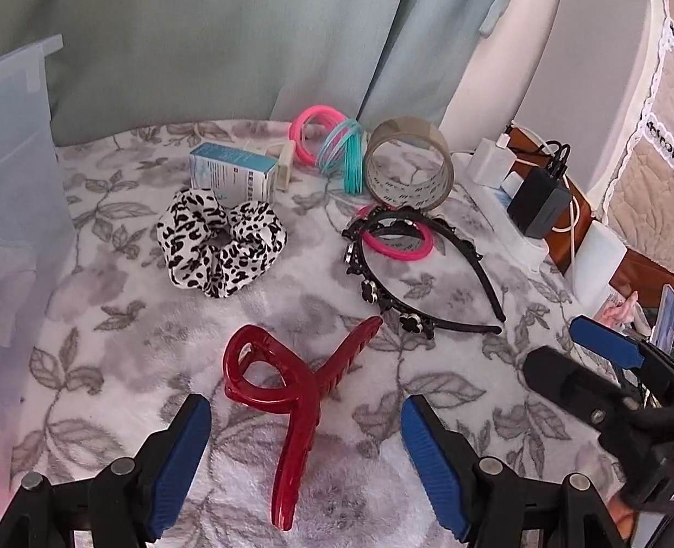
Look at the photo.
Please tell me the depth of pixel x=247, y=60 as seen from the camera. 0.311m
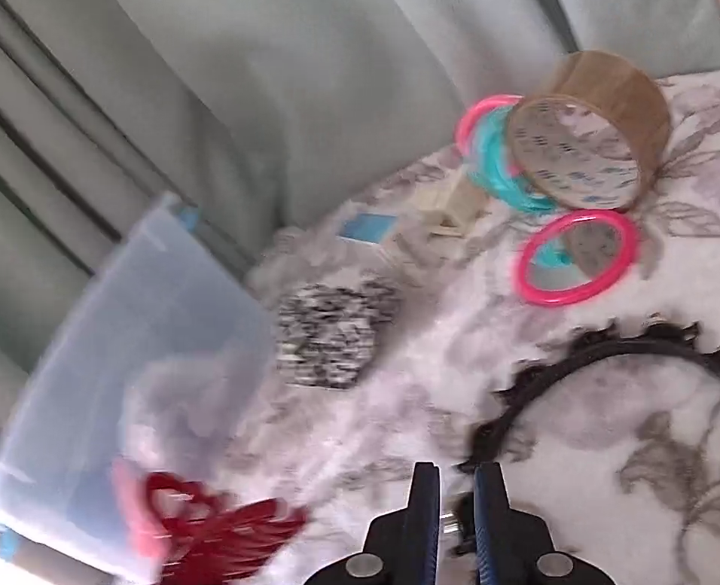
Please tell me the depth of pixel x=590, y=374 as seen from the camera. 0.172m
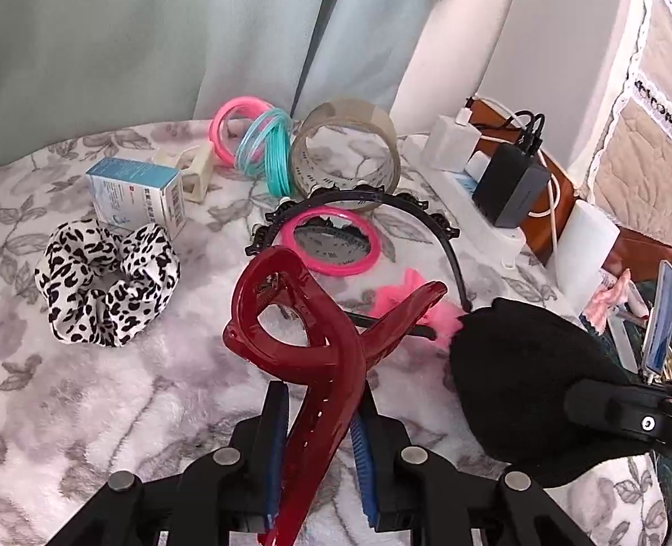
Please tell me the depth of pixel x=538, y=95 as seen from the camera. 0.277m
